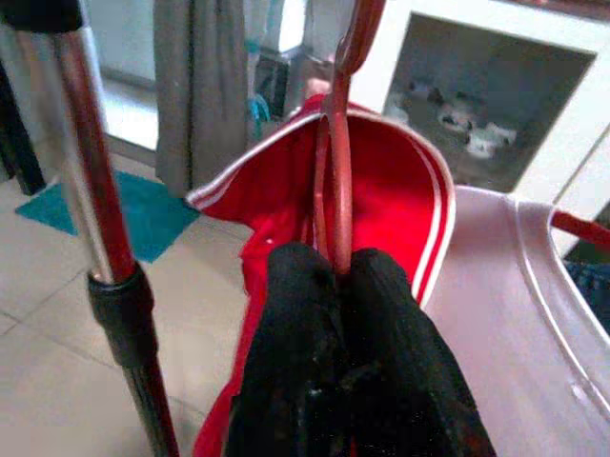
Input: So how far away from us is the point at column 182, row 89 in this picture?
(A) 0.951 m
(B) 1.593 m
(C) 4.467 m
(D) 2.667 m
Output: A
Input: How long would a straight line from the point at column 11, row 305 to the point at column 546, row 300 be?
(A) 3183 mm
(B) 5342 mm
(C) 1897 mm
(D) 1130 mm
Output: D
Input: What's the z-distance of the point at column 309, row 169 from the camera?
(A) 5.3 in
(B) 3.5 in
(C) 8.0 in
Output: A
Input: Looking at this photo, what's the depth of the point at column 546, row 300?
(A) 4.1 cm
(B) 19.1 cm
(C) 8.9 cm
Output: B
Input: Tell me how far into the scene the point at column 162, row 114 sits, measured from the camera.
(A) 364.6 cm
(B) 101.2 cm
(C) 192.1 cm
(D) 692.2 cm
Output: B
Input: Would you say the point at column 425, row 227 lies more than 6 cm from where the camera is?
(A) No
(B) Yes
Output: B
